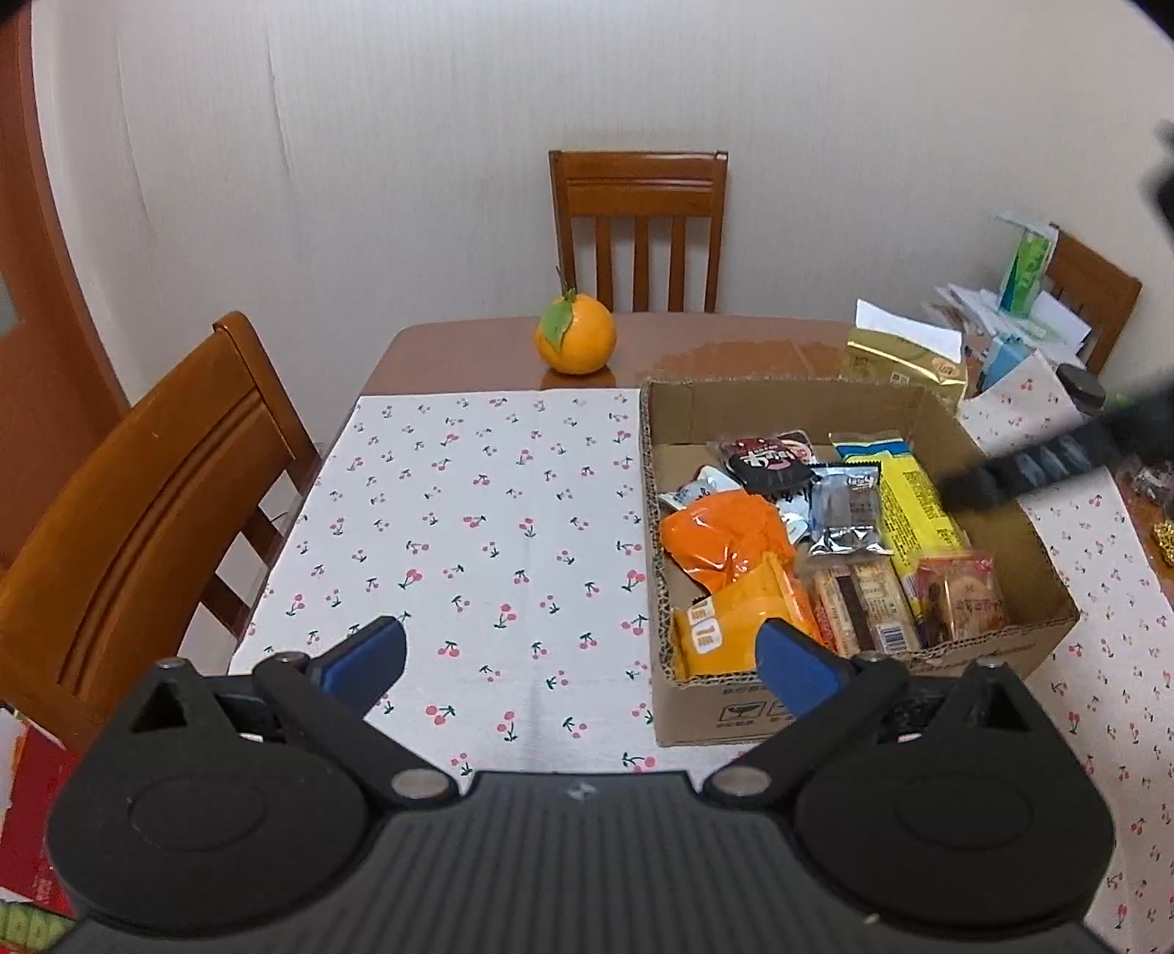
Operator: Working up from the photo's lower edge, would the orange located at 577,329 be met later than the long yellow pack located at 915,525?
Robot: yes
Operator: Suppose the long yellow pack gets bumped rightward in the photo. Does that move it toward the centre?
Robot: no
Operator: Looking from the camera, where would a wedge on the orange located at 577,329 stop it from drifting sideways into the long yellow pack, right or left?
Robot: right
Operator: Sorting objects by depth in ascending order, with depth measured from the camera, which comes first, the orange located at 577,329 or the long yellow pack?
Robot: the long yellow pack
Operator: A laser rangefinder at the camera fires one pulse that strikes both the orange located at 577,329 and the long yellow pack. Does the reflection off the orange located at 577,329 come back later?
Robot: yes
